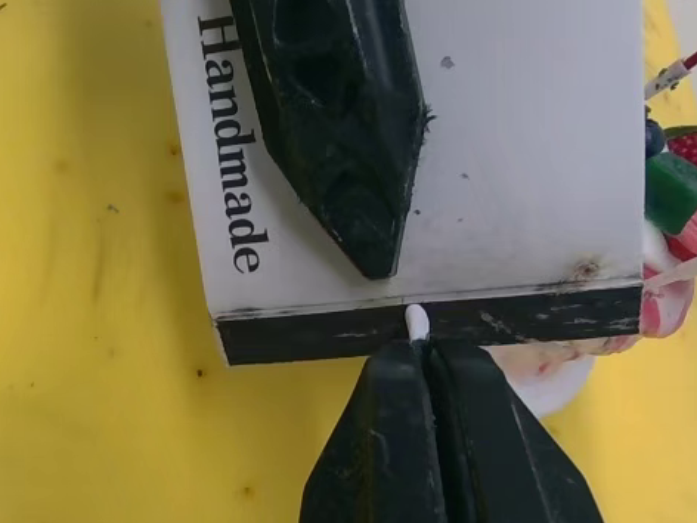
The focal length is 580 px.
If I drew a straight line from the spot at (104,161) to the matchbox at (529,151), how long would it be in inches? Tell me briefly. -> Best guess: 4.5in.
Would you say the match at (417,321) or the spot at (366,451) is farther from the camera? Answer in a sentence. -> I'd go with the match at (417,321).
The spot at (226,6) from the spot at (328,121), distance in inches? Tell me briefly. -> Straight line: 1.3in.
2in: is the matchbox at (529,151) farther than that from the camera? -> Yes
